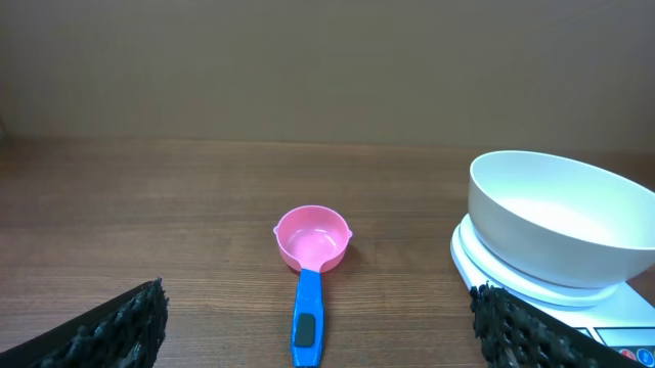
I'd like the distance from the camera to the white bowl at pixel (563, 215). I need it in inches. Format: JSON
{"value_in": 14.0}
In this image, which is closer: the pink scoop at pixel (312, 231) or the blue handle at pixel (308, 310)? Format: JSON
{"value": "blue handle"}
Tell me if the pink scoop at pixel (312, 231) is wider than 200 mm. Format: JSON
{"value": false}
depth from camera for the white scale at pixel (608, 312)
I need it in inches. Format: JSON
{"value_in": 11.1}
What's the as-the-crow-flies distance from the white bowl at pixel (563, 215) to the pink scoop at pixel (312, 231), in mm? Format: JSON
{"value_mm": 273}
